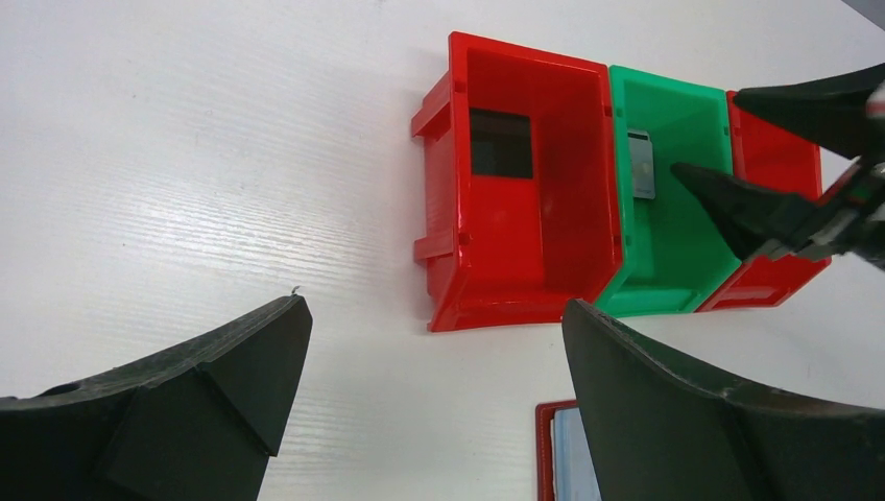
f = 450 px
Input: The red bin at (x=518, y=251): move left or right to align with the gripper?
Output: left
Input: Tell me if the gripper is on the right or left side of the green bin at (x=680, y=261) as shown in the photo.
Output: left
